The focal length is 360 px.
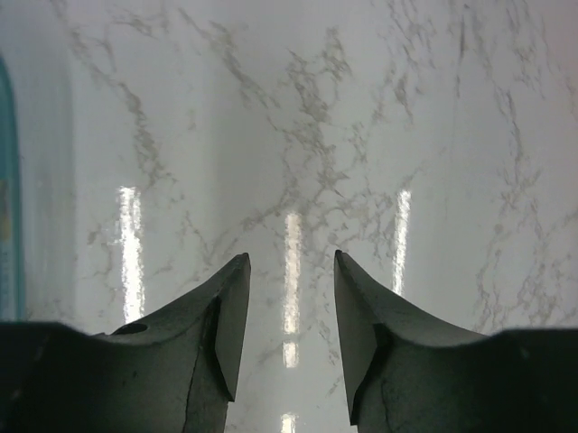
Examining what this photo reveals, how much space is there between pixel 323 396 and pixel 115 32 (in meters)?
0.411

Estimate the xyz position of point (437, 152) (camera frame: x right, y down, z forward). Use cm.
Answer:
(16.0, -7.4, 39.5)

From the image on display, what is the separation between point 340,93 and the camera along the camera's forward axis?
35.3 cm

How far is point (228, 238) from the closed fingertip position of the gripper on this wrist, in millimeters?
200

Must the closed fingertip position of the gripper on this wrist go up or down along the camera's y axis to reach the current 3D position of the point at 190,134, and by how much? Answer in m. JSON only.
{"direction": "up", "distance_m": 0.094}

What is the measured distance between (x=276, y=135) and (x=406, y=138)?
0.144 meters

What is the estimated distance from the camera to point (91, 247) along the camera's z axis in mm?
306

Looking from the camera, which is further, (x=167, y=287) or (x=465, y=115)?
(x=465, y=115)

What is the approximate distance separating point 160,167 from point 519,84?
416mm

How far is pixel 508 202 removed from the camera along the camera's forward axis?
1.421 feet

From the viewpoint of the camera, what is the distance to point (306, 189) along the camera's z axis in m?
0.356

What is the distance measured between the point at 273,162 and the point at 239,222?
66 millimetres

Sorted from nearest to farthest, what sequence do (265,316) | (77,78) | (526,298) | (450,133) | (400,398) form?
(400,398)
(77,78)
(265,316)
(450,133)
(526,298)

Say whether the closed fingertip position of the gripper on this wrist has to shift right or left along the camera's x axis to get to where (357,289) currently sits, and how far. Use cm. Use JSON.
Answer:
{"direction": "right", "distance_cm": 2.0}

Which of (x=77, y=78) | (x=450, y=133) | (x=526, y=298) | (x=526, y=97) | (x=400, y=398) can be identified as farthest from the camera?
(x=526, y=298)

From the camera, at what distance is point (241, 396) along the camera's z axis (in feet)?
1.197

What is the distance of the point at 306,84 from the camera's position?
0.342 meters

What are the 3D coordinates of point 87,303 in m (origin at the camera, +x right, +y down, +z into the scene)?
(-0.183, 0.076, 0.311)

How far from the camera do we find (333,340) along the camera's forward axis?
38.8 centimetres

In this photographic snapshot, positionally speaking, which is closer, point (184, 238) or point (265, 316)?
point (184, 238)

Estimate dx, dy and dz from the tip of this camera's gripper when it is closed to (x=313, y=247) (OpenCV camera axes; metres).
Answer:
(0.022, 0.012, 0.217)

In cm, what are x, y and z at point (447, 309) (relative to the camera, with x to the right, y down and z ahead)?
(18.6, 11.2, 42.8)

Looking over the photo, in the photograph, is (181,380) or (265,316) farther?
(265,316)

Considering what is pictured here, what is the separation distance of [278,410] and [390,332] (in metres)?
0.360

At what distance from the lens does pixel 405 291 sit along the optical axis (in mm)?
407

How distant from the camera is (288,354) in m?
0.374

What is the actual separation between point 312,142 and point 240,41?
11.3 cm
